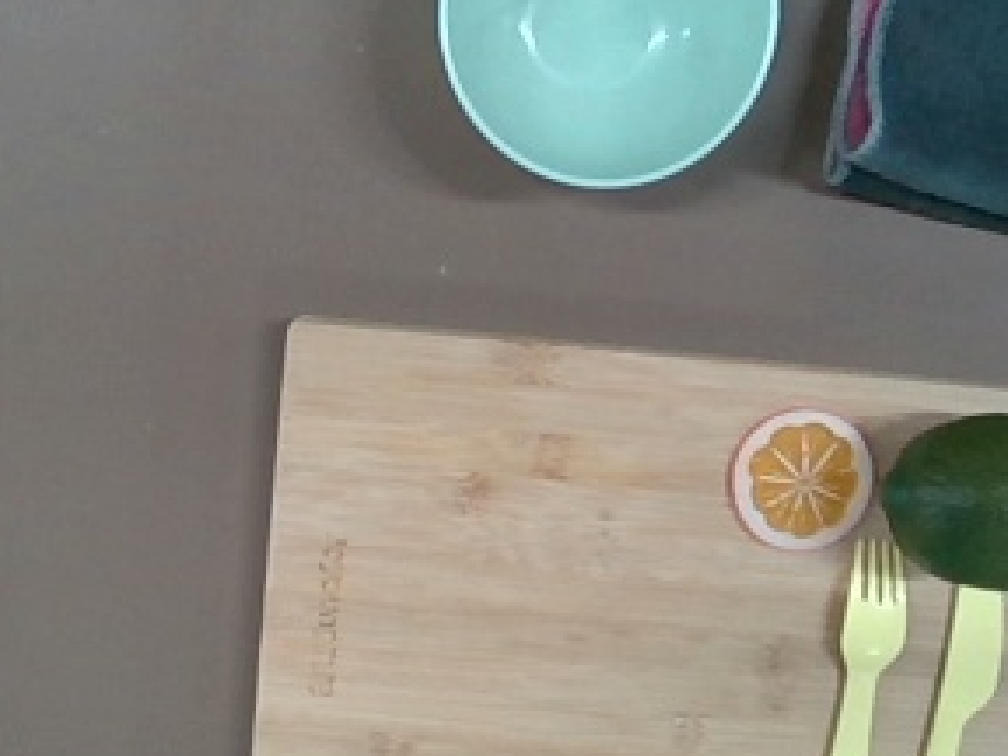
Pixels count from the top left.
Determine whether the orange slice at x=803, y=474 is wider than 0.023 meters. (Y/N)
Y
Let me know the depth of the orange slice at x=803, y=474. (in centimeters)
Around 53.9 centimeters.
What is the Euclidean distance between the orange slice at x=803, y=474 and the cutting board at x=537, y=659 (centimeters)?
About 13.1 centimeters.
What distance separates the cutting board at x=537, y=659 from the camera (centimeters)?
About 55.8 centimeters from the camera.
